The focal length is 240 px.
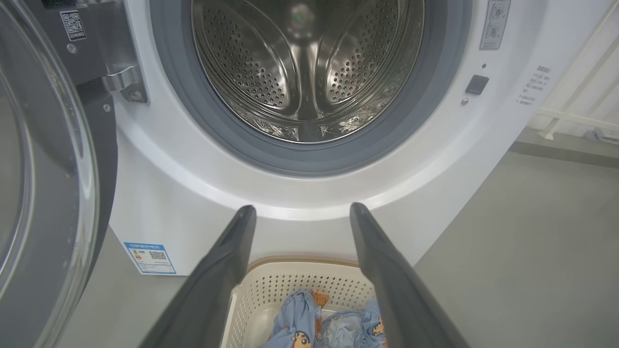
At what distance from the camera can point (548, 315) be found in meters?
0.547

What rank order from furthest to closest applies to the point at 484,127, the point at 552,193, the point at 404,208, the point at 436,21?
the point at 552,193 > the point at 404,208 > the point at 484,127 > the point at 436,21

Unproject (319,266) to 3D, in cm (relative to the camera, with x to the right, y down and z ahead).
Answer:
(2.1, 18.3, 44.9)

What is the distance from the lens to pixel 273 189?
0.376 metres

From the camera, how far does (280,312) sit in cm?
40.2

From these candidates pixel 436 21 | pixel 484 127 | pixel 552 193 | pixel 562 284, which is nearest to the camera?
pixel 436 21

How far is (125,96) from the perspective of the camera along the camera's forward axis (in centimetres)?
25.6

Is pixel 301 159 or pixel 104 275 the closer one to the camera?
pixel 301 159

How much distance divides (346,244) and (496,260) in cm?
51.4

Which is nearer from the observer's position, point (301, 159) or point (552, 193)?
point (301, 159)

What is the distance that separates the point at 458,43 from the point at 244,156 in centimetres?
28.9

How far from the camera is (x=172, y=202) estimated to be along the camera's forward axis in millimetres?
351

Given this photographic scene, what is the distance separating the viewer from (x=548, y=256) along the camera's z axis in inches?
27.55

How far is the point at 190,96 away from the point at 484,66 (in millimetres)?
344

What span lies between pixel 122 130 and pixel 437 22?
37.4 centimetres

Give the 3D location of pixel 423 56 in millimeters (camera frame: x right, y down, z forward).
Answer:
(140, -136, 286)

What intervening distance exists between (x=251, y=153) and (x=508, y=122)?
1.129 feet

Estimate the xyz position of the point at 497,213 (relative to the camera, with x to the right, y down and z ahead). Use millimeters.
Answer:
(664, 155, 823)

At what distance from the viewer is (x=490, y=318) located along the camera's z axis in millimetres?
528

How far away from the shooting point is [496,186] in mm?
955

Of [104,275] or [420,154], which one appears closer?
[420,154]

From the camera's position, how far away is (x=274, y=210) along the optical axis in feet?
1.289

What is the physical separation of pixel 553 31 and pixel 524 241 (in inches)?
29.71
